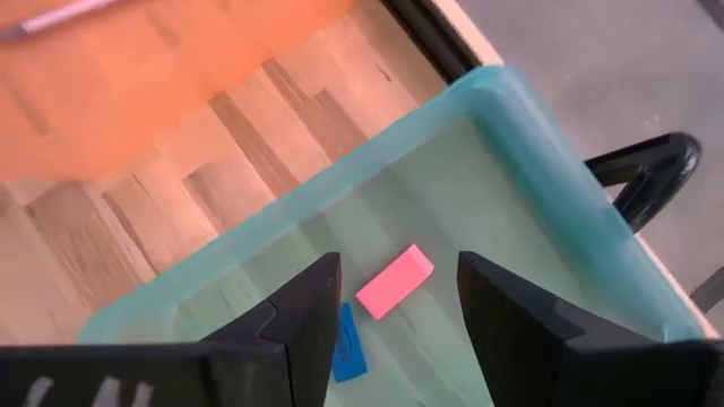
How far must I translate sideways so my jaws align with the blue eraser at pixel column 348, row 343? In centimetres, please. Roughly 2.3 centimetres to the left for the blue eraser at pixel column 348, row 343.
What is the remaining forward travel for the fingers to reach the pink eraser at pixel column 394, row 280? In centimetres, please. I'd say 10.7 centimetres.
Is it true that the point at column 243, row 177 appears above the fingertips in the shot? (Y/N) Y.
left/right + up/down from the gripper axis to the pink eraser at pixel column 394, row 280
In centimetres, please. To center the pink eraser at pixel column 394, row 280 on the tool axis, the gripper moves 0.5 centimetres to the right and 7.3 centimetres down.
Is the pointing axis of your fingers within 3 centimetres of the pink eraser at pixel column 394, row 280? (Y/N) N
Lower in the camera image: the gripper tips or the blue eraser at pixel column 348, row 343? The blue eraser at pixel column 348, row 343 is lower in the camera image.
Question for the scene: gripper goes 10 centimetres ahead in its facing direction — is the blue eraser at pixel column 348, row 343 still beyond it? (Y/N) N
